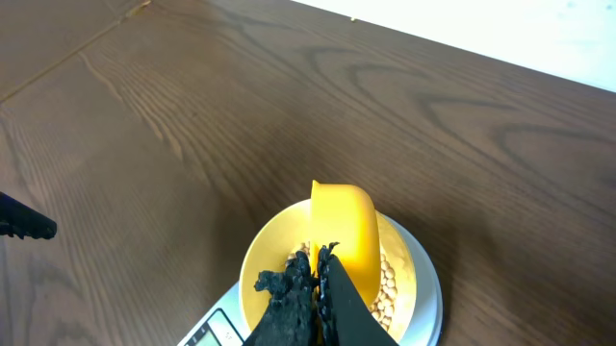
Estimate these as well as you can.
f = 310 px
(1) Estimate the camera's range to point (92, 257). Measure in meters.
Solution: The estimated depth of point (92, 257) from the camera is 0.373 m.
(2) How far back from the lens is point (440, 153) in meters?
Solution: The image puts point (440, 153) at a depth of 0.336 m.
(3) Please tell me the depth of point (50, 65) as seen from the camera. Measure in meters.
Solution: The range from the camera to point (50, 65) is 0.685 m.
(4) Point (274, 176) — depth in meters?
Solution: The camera sees point (274, 176) at a depth of 0.373 m.
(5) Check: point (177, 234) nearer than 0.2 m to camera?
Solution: No.
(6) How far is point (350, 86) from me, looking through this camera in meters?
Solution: Along the camera's viewing axis, point (350, 86) is 0.426 m out.
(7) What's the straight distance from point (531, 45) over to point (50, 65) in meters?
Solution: Between point (531, 45) and point (50, 65), the distance is 0.891 m.
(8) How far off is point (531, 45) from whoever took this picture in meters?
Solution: The depth at point (531, 45) is 0.348 m.
